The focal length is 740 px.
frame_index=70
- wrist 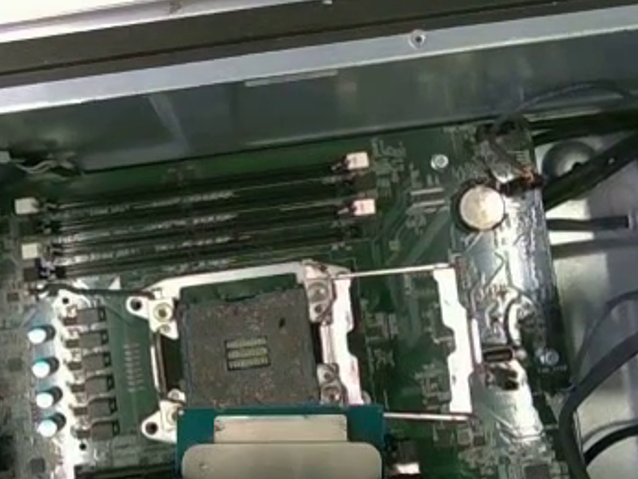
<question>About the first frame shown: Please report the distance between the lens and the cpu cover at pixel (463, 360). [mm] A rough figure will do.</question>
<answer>338 mm.</answer>
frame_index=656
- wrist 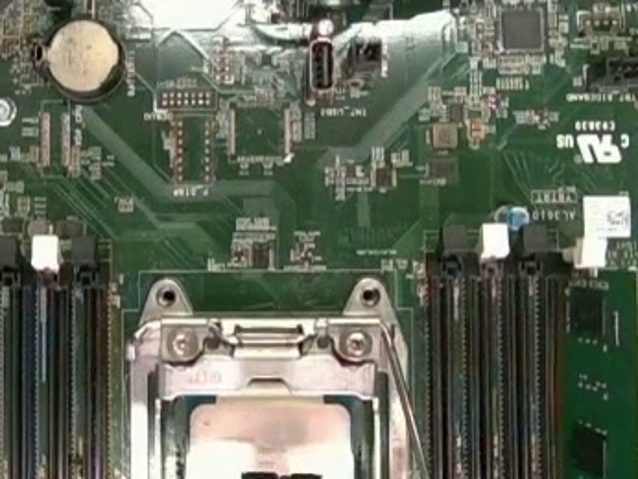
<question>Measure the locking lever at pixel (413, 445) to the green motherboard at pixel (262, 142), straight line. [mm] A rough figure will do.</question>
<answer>92 mm.</answer>
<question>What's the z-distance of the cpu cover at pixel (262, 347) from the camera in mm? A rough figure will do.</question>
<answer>195 mm.</answer>
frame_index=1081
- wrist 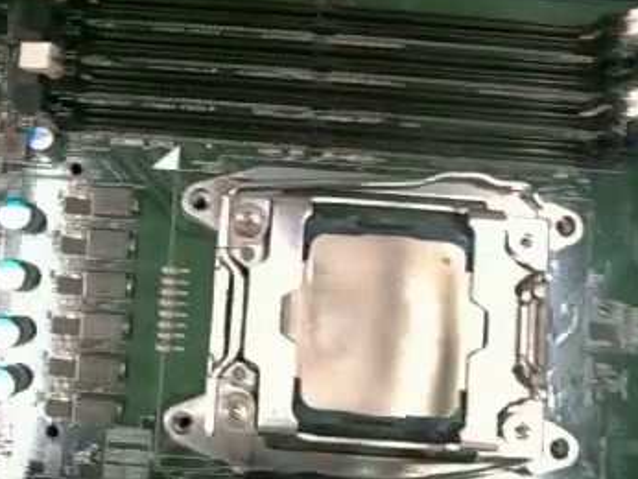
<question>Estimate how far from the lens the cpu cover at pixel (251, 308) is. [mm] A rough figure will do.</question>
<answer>179 mm.</answer>
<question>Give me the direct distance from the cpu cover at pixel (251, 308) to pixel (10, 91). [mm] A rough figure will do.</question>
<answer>84 mm.</answer>
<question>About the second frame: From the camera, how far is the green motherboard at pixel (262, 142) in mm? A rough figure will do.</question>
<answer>203 mm.</answer>
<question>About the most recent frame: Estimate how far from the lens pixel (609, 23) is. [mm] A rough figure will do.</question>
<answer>190 mm.</answer>
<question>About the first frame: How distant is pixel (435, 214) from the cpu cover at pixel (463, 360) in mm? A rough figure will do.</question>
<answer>67 mm.</answer>
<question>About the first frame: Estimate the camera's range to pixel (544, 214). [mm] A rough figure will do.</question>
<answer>362 mm.</answer>
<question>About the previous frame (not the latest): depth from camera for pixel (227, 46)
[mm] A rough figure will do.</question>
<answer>203 mm.</answer>
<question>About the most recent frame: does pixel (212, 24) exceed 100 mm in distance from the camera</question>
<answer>Yes.</answer>
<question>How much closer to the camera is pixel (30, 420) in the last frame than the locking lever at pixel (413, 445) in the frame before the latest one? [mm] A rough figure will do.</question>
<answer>28 mm.</answer>
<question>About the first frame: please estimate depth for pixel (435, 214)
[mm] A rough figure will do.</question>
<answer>341 mm.</answer>
